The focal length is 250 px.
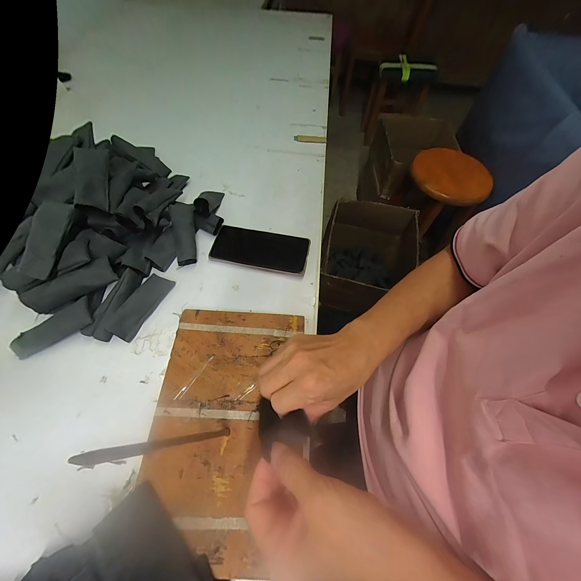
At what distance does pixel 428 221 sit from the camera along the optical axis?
89.2cm

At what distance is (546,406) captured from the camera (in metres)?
0.161

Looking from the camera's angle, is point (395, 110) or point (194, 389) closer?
point (194, 389)

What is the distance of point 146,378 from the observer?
328 millimetres

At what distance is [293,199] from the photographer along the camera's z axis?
504 mm

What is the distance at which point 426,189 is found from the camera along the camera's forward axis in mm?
835

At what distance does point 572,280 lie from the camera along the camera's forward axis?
0.550 feet

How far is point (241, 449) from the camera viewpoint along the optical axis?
0.284 m

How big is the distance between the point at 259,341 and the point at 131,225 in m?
0.245

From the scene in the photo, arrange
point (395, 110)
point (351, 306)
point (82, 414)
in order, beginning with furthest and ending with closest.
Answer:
point (395, 110), point (351, 306), point (82, 414)

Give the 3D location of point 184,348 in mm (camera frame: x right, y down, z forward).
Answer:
(-143, 78, 337)

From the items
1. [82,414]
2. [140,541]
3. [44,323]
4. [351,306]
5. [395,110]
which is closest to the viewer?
[140,541]

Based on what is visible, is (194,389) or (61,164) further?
(61,164)

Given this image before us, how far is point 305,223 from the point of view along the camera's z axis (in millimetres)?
484

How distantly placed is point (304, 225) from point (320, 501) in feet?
1.369

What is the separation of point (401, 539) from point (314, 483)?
0.060 meters

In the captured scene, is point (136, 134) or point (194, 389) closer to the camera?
point (194, 389)

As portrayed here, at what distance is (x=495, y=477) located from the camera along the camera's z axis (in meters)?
0.179

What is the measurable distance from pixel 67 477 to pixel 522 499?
0.422 m

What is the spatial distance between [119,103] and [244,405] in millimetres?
983

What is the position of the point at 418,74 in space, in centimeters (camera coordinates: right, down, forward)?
(65.0, -109.8, 126.9)

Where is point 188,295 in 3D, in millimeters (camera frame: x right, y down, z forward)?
(-159, 8, 388)

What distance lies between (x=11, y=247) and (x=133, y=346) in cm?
23.0
